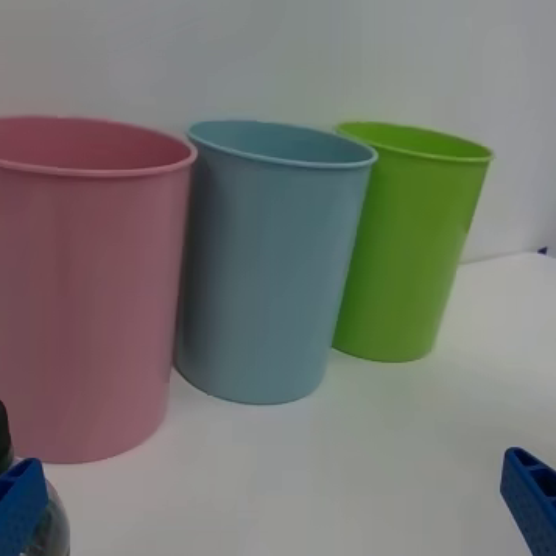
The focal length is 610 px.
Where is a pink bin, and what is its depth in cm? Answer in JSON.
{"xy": [72, 262], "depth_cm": 37.4}
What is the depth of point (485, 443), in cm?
53.7
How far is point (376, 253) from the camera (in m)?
0.596
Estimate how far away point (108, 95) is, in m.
0.504
